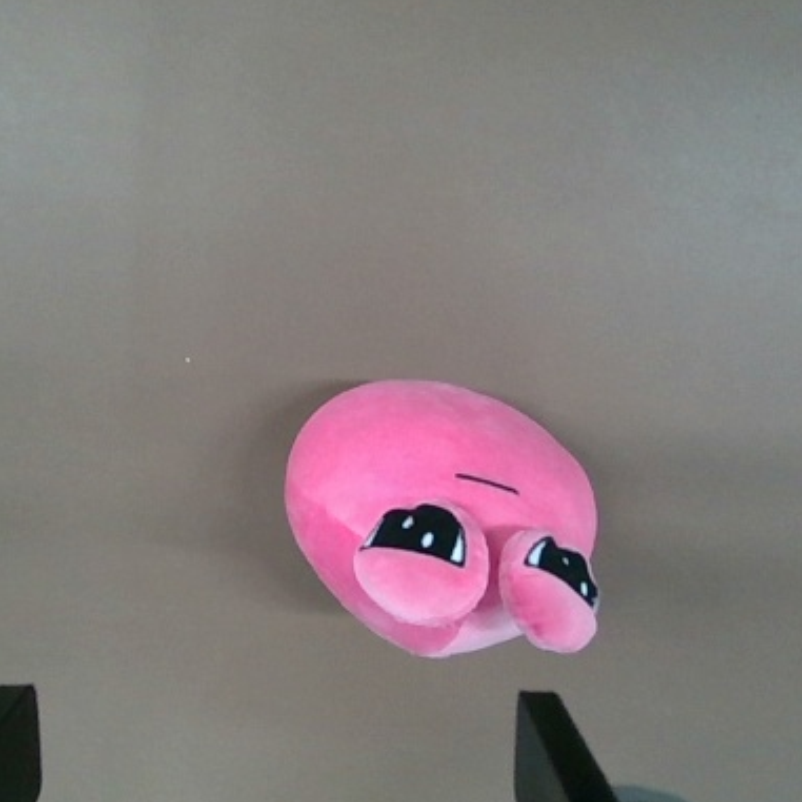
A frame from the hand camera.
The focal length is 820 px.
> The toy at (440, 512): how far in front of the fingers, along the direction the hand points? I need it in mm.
~226 mm
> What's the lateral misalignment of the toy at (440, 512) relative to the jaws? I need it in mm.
61 mm to the right
